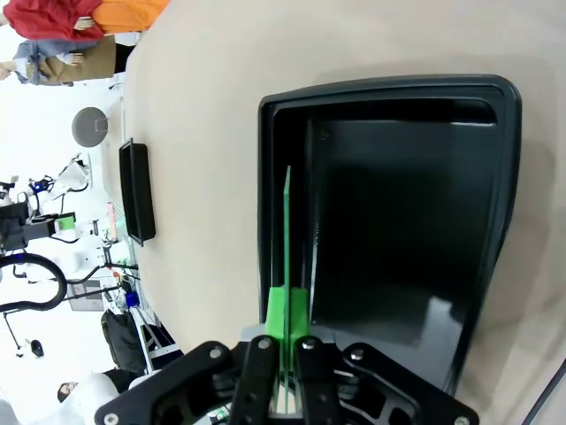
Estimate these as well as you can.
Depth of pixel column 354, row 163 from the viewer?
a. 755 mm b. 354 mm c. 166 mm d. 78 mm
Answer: c
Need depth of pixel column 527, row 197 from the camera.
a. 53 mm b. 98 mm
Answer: b
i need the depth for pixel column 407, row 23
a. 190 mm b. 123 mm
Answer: b
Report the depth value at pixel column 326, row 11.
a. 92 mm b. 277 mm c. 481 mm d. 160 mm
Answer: d
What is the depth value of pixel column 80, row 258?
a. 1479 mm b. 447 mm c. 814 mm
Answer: a
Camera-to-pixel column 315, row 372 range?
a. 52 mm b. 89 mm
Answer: b
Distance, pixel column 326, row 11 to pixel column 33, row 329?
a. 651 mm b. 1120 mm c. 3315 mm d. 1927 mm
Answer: c
